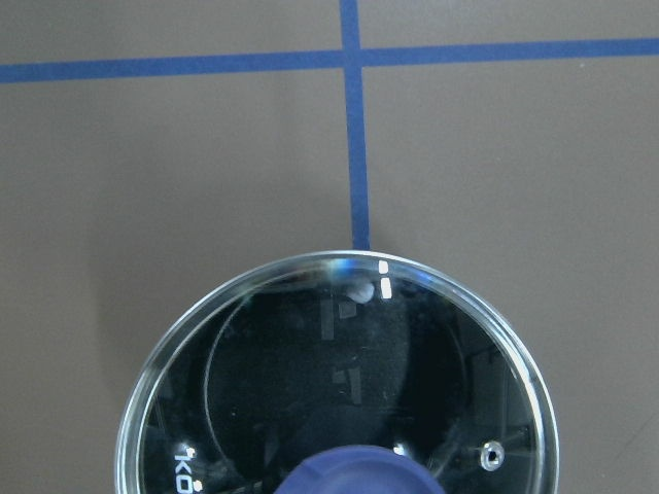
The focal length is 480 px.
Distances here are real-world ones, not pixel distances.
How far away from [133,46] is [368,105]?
13.3 cm

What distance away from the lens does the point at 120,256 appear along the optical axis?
10.55 inches

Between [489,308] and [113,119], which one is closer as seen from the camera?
[489,308]

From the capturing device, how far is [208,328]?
202 mm

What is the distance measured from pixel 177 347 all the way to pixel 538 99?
0.234 metres

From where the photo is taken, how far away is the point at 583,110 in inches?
10.82

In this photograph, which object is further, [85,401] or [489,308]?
[85,401]

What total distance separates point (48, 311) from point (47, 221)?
50 millimetres

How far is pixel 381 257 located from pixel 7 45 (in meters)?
0.237

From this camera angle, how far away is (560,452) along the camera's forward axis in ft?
0.937

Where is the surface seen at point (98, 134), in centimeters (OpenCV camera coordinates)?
(-12.8, -6.3, 26.4)

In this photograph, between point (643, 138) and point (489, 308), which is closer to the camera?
point (489, 308)

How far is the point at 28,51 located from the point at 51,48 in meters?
0.013

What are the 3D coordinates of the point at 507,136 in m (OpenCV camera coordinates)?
(0.102, -0.065, 0.274)

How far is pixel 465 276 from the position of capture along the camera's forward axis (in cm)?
27.7

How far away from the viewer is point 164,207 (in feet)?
0.877

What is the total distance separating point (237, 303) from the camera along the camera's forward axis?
7.77 inches

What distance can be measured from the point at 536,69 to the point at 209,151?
192 millimetres

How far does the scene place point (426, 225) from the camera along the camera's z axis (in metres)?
0.274

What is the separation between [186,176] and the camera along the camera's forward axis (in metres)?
0.267

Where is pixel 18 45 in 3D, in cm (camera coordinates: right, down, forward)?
(-17.0, -11.1, 25.9)
